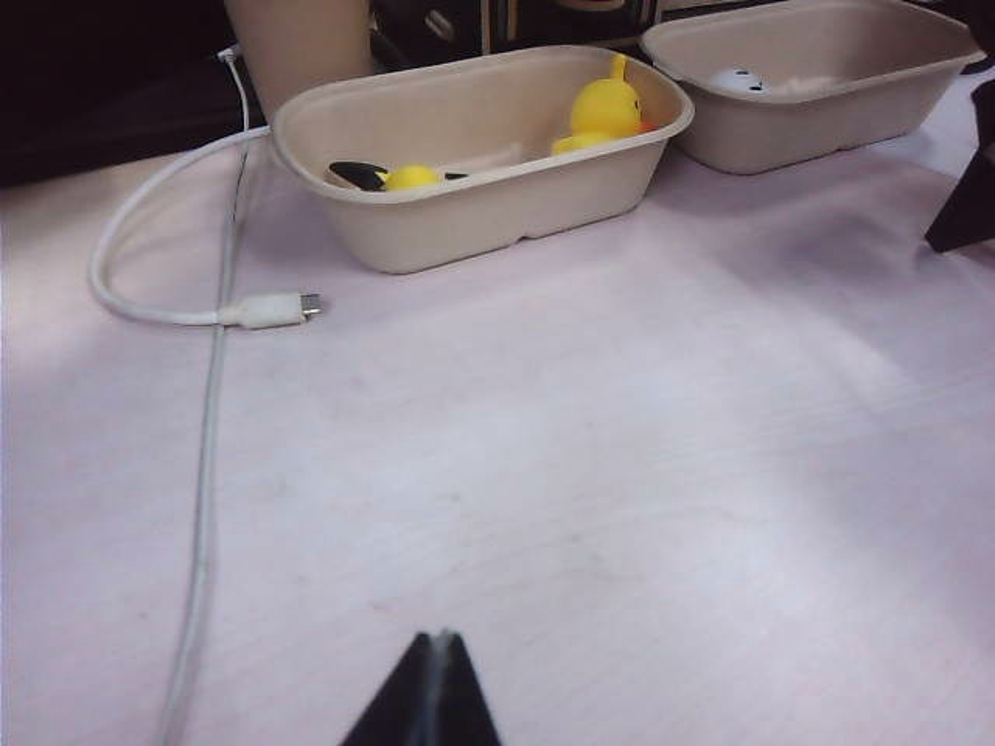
move to the yellow duck-like doll at column 605, row 109 in tool frame	right by 5.1 cm, up by 2.7 cm, forward by 28.8 cm
